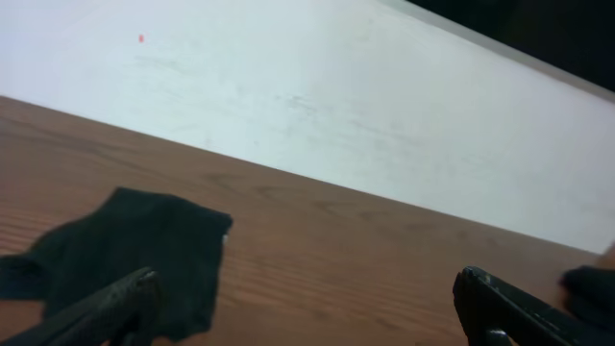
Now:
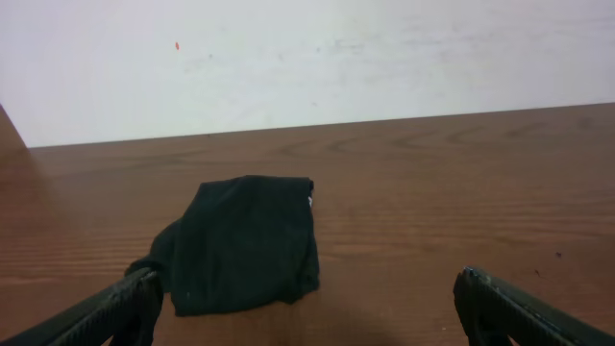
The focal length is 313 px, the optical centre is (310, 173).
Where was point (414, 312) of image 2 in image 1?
out of view
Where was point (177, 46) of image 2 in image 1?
[141, 38]
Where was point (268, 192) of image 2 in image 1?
[187, 219]
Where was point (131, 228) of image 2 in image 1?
[12, 212]
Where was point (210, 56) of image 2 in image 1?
[173, 62]
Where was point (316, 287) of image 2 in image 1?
[206, 330]
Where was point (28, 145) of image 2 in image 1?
out of view
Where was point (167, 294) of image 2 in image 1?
[36, 303]
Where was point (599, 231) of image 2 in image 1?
[449, 329]
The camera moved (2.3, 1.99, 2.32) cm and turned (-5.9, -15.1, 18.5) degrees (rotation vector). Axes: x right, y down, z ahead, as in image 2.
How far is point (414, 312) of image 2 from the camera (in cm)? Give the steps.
Same point in image 1: out of view, so can't triangulate
Depth ≈ 26.2 cm
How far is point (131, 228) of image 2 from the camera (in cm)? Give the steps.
Same point in image 1: (12, 212)
Lens distortion: small
With the camera's turn undone = (12, 212) rotated by (5.9, 15.1, -18.5) degrees = (159, 240)
Parallax in x = 159 - 131 = 28 px
Pixels from centre = 159 - 310 = -151 px
Depth = (focal length × move right - pixels from centre × move ahead) / parallax = (313 × 2.3 - (-151) × 2.32) / 28 = (719.9 - (-350.32)) / 28 = 1070.22 / 28 = 38.2 cm
